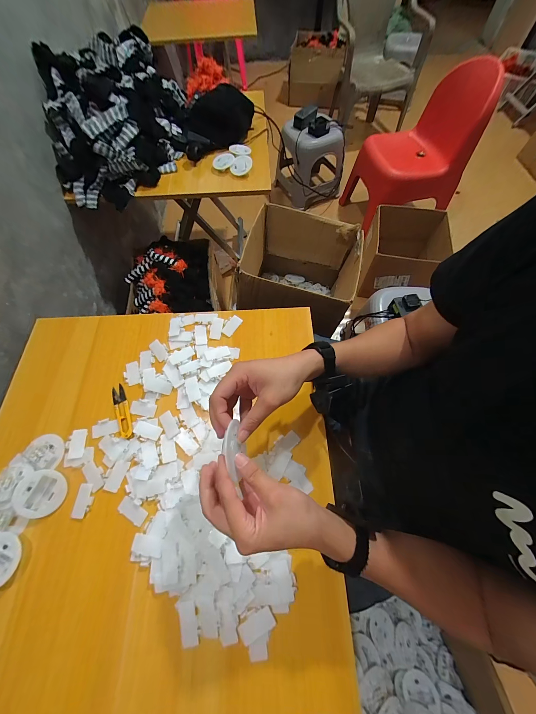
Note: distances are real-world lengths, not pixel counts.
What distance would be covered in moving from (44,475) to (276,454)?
0.370 meters

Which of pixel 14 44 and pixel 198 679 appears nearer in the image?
pixel 198 679

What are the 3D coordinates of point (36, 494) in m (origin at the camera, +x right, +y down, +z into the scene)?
(-0.363, 0.216, 0.396)

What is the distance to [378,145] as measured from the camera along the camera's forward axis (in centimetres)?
108.2

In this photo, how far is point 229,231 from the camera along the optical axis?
53.16 inches

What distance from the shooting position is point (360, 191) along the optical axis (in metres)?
1.371

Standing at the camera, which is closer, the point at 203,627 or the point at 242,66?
the point at 203,627

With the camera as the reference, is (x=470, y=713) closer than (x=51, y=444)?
No

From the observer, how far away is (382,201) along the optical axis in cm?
112.5

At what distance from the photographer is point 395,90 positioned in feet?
4.473

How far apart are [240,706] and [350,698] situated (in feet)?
0.434

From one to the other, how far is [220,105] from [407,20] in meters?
2.010

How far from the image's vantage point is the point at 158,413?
0.456 meters

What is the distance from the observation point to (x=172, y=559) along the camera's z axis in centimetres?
35.7

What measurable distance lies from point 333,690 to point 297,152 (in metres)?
1.543

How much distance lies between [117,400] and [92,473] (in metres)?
0.124

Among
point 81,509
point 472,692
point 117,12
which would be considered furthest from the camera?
point 117,12

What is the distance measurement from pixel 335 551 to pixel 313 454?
16.6 centimetres

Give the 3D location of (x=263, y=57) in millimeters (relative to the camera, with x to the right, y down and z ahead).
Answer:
(-35, -2241, 1888)

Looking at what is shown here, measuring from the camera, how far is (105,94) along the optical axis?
626 millimetres

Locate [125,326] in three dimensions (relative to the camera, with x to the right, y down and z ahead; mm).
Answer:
(-302, -64, 536)

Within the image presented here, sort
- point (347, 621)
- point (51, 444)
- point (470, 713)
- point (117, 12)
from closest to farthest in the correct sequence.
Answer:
1. point (347, 621)
2. point (51, 444)
3. point (470, 713)
4. point (117, 12)

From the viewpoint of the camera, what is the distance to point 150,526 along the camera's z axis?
1.251 feet
